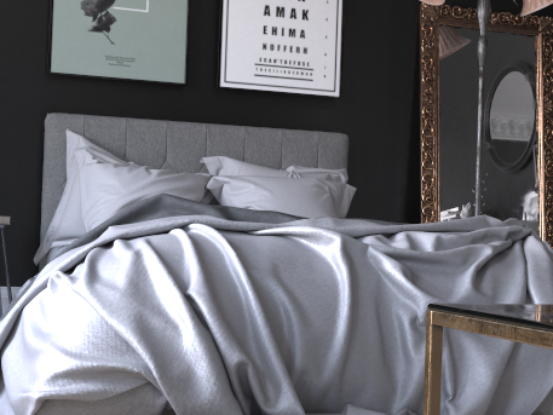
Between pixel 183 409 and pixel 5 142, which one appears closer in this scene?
pixel 183 409

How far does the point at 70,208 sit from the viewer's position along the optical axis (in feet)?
19.1

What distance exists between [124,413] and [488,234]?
162cm

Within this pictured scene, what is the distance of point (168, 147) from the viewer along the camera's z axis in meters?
6.21

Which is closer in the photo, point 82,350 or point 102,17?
point 82,350

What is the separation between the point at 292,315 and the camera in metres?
3.62

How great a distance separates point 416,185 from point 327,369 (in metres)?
3.43

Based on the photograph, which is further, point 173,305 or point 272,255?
point 272,255

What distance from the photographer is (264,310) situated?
11.9 ft

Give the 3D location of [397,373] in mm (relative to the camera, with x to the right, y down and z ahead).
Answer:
(421, 577, 3713)

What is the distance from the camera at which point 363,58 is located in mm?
6761

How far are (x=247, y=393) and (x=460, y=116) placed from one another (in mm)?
3820

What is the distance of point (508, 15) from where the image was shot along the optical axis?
7043 mm

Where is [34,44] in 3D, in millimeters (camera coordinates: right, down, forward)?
(-1351, -917, 6163)

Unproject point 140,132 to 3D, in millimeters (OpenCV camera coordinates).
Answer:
(-763, -425, 6173)

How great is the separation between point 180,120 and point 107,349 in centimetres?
315

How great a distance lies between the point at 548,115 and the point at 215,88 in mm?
2251

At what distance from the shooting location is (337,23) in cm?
665

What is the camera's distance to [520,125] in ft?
23.0

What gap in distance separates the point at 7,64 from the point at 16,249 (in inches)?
40.6

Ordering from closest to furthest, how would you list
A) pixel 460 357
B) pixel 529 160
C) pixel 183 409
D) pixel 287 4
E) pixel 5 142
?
1. pixel 183 409
2. pixel 460 357
3. pixel 5 142
4. pixel 287 4
5. pixel 529 160

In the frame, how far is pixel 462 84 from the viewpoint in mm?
6892

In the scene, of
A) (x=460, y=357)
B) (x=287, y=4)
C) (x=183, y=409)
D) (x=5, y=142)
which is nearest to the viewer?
(x=183, y=409)
